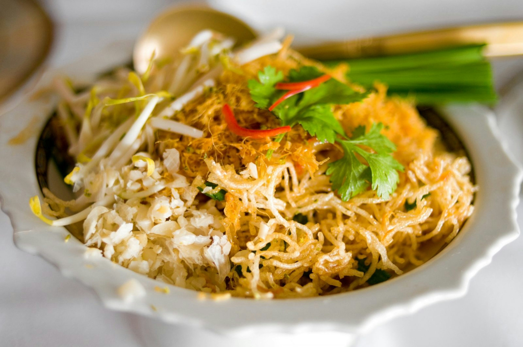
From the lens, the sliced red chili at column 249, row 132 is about 15 cm away.
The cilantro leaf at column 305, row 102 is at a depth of 16 cm.
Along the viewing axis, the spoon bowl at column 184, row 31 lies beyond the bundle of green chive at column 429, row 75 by 3 cm.
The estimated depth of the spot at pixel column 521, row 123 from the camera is 23 cm.
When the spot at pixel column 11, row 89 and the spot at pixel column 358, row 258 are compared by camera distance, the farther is the spot at pixel column 11, row 89.
